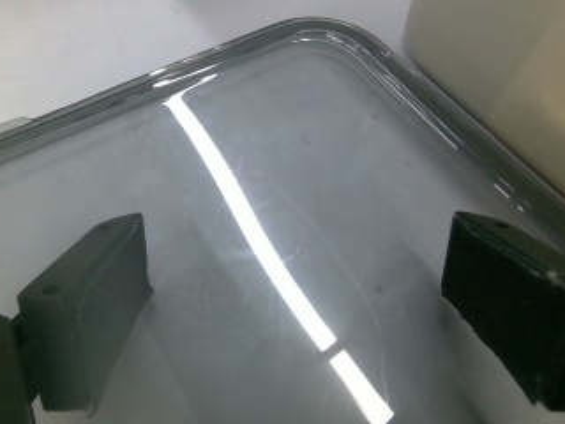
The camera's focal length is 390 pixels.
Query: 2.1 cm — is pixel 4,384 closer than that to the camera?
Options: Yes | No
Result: No
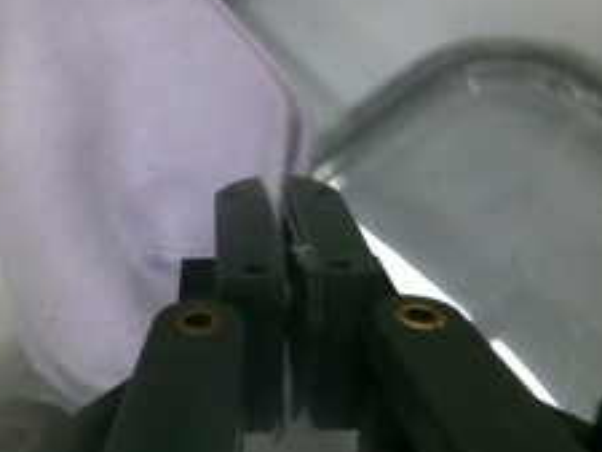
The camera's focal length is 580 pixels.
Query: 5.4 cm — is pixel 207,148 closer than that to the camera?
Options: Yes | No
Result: No
